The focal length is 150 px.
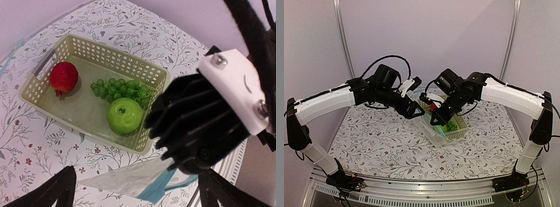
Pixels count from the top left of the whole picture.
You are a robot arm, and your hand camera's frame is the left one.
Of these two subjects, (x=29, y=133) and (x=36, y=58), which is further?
(x=36, y=58)

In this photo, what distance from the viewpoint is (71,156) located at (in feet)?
0.964

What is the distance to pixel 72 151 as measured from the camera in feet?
0.984

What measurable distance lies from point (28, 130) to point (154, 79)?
349 millimetres

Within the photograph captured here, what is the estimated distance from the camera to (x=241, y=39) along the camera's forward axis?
50.0cm

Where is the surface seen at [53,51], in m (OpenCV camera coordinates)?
(-0.202, -0.121, 0.303)

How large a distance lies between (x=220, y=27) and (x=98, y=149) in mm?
658

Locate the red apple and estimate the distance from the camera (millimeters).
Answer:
(64,77), 301 millimeters

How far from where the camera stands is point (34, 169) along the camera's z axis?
0.846 ft

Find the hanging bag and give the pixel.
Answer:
(125, 176)

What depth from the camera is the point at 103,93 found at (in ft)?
1.124

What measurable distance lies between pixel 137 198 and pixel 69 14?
2.174 ft

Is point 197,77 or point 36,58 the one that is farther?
point 36,58

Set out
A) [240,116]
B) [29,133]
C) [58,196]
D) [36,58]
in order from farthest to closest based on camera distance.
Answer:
[36,58] → [29,133] → [58,196] → [240,116]

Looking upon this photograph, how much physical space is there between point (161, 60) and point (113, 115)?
273 mm

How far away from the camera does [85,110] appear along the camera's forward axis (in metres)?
0.343

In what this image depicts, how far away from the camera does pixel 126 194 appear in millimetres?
279

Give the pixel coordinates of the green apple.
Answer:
(124,115)

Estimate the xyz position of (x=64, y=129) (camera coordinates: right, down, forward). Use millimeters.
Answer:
(-171, 66, 314)

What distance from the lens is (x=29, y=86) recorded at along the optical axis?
0.261 m

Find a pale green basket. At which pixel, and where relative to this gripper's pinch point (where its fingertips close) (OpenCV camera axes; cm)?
[86, 45], offset (-13.0, -19.7, 25.4)
